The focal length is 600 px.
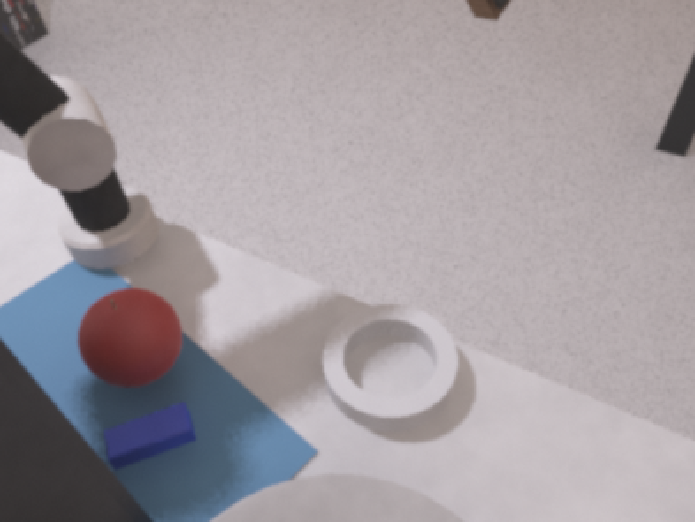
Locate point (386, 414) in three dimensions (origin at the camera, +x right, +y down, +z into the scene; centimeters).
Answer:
(2.9, 11.6, 44.3)

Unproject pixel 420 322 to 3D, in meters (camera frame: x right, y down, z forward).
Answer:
(0.061, 0.052, 0.500)

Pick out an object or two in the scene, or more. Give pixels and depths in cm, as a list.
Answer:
- block (149, 436): 44.2 cm

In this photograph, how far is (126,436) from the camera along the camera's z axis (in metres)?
0.44

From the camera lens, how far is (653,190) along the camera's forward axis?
1688mm

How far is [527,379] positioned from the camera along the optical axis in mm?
485

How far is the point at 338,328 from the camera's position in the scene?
50.0 centimetres

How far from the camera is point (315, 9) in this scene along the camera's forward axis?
256.5 cm

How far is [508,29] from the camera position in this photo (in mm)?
2359

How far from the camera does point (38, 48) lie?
2.46 meters

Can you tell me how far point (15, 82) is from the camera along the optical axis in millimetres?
457
